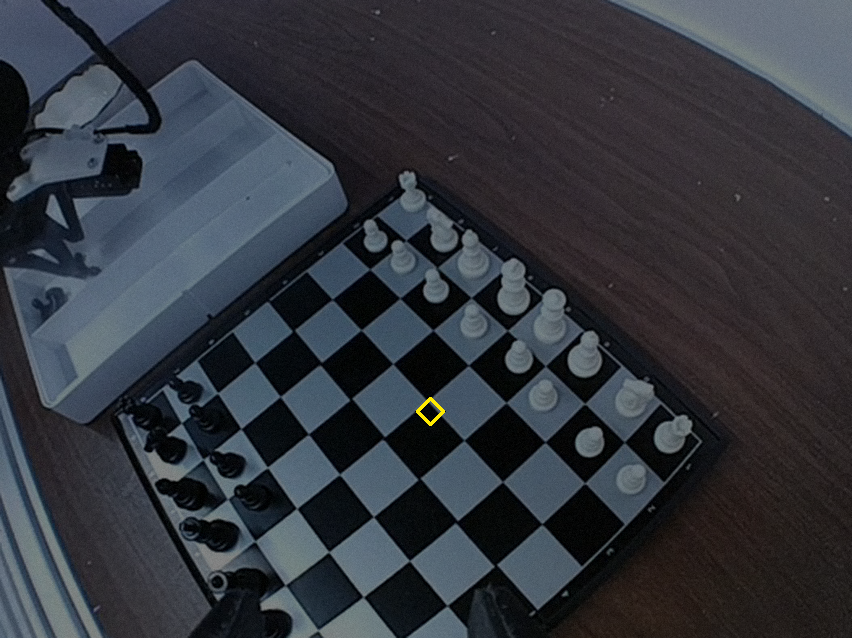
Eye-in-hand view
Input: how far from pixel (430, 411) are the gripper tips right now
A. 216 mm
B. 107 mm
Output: A
